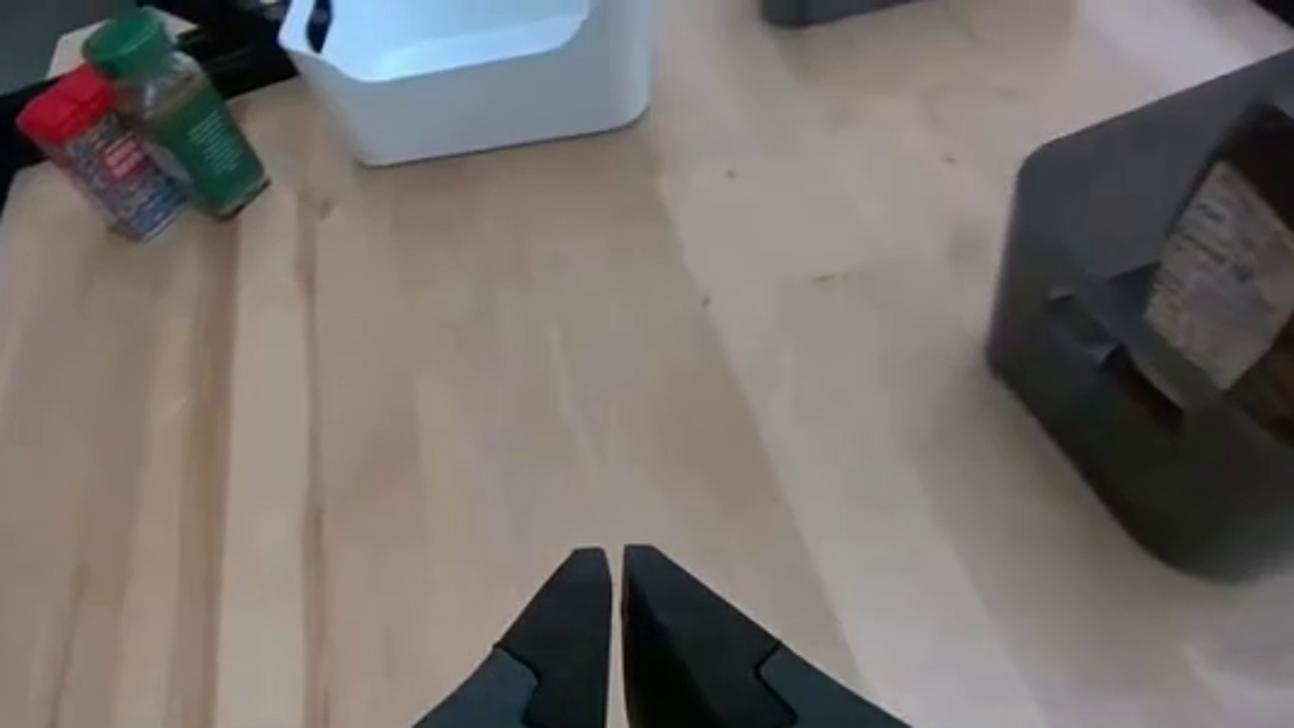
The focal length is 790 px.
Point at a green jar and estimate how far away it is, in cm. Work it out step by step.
Location: (173, 107)
Opposite edges: (145, 137), (212, 85)
Apparent size = sqrt((212 - 145)^2 + (137 - 85)^2) = 85 px
Real size: about 4.6 cm
Depth = focal length * real size / apparent size = 790 * 4.6 / 85 = 42.8 cm
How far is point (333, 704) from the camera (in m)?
0.296
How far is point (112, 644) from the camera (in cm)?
33.1
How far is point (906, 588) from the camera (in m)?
0.271
